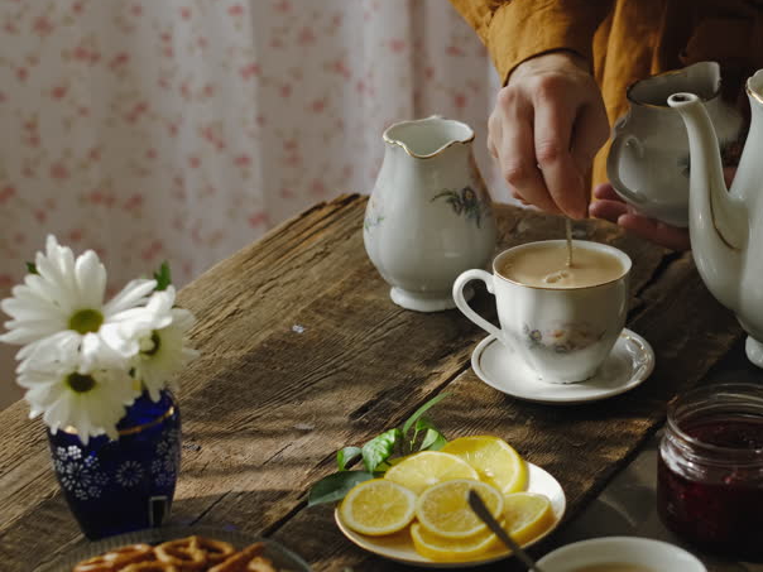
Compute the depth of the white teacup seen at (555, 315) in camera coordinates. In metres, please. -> 1.25 m
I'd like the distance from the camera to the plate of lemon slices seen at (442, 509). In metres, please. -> 1.09 m
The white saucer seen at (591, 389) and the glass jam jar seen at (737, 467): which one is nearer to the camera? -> the glass jam jar
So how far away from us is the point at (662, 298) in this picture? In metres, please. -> 1.43 m
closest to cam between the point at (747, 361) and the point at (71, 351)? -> the point at (71, 351)
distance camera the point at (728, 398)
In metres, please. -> 1.15 m
